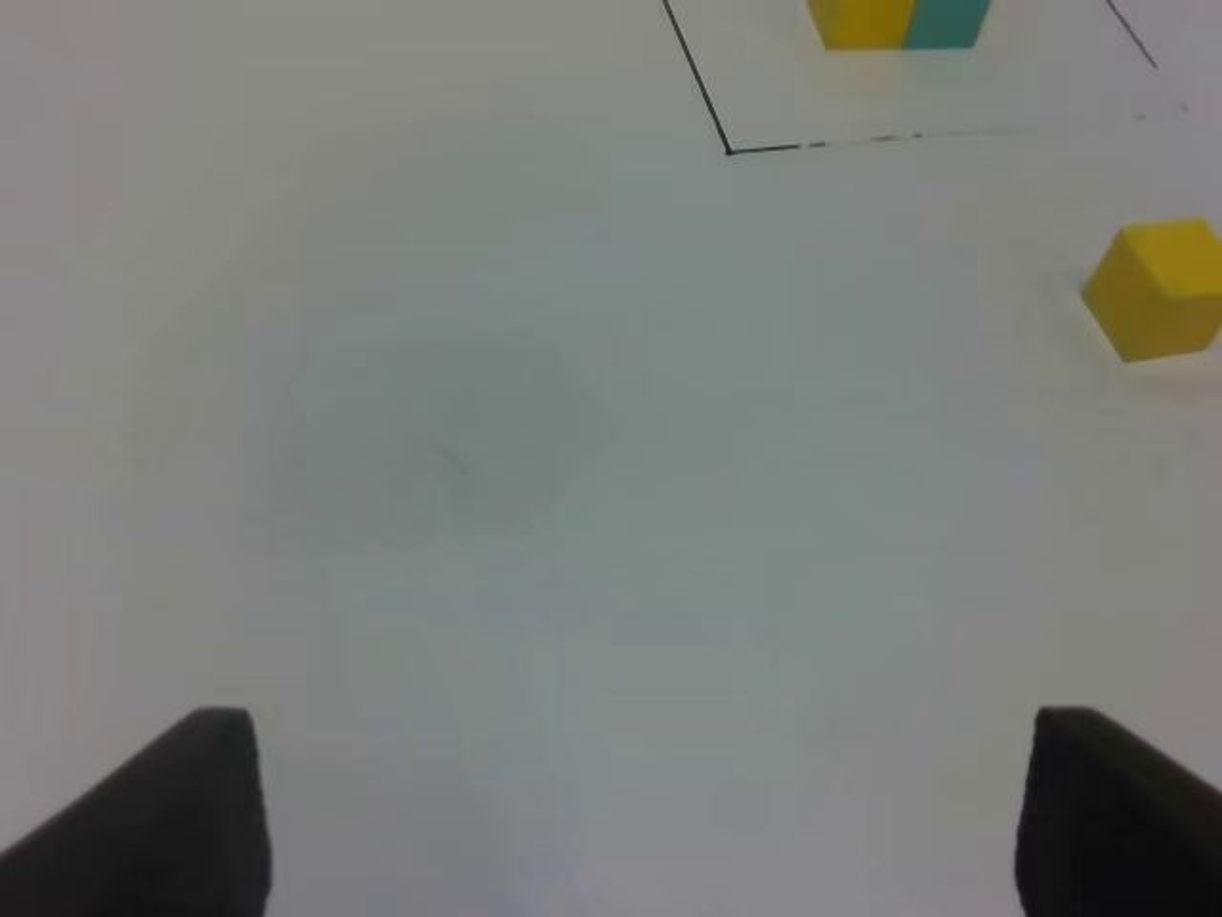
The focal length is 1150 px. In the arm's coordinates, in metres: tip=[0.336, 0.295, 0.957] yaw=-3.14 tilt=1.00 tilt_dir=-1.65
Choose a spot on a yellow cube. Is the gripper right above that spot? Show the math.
Yellow cube: pixel (1161, 289)
Where the gripper would land: below the image
Offset right in the image ≈ 0.224 m
Offset up in the image ≈ 0.253 m
Image right, in the arm's axes = (cos(yaw), sin(yaw)) = (cos(-3.14), sin(-3.14)) = (-1.000, -0.002)
Image up, in the arm's axes = (-sin(yaw), cos(yaw)) = (0.002, -1.000)
Move = offset right · image right + offset up · image up = 0.224 · (-1.000, -0.002) + 0.253 · (0.002, -1.000) = (-0.223, -0.253) m
Goal = tip + move = (0.336, 0.295) + (-0.223, -0.253) = (0.113, 0.042) m
Length of the move = √((-0.223)² + (-0.253)²) = 0.337 m
Lined up (within 0.02 m)? 0.337 ≥ 0.02, so no
